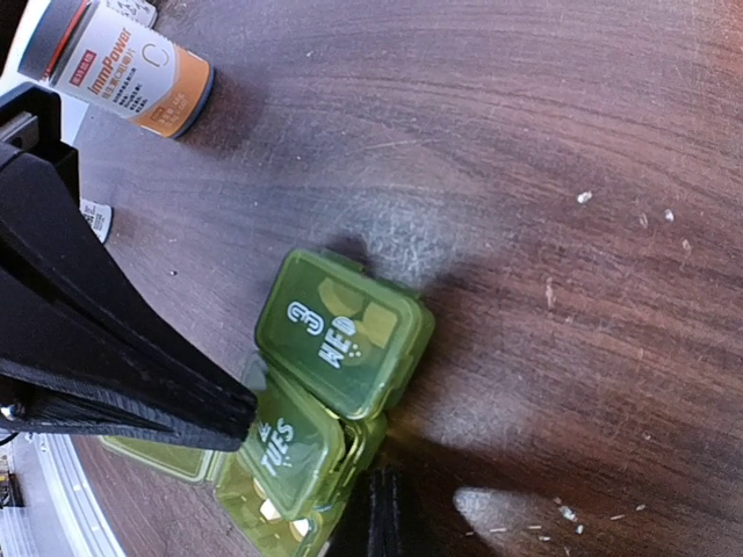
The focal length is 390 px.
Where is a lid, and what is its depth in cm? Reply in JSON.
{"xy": [350, 335], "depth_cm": 8.1}
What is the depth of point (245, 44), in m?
0.19
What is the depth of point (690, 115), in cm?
7.1
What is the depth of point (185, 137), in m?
0.20
